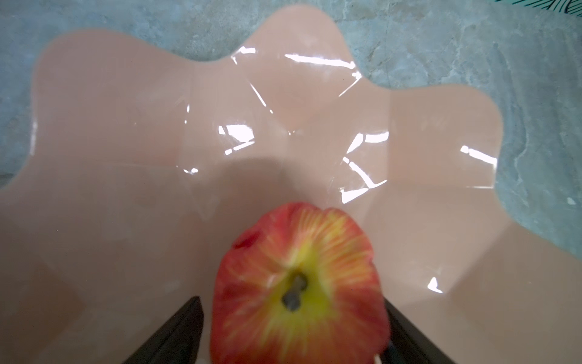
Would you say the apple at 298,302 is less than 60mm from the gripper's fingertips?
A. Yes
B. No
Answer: A
